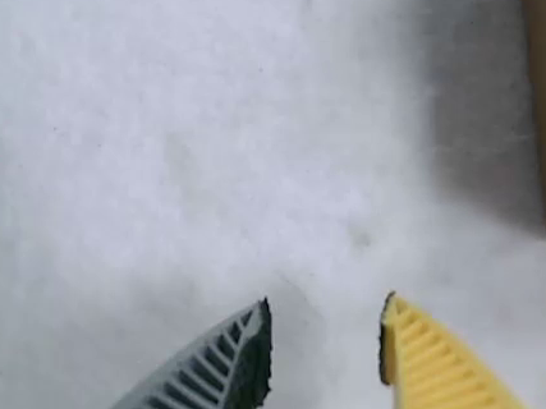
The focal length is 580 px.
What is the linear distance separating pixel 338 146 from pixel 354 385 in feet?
0.210

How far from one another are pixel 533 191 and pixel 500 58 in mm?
39

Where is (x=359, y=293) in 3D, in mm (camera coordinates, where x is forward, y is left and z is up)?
(154, -23, -24)

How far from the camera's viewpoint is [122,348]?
156 mm

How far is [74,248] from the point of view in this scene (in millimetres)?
160

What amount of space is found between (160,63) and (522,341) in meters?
0.125

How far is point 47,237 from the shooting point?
0.159 meters

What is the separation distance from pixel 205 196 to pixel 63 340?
53 millimetres

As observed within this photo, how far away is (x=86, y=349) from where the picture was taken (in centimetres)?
15.6

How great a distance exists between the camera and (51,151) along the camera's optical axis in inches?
6.46

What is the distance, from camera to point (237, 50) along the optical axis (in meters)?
0.167

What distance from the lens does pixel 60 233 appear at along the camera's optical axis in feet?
0.523

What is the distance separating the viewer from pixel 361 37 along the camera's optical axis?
0.543 feet

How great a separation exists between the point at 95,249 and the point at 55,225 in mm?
12

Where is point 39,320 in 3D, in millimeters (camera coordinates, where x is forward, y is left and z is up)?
(158, 62, -31)

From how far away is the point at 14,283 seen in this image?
15.7cm

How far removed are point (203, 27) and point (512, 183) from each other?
0.098m

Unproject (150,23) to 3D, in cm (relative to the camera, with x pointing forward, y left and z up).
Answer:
(17.0, 3.6, 5.2)
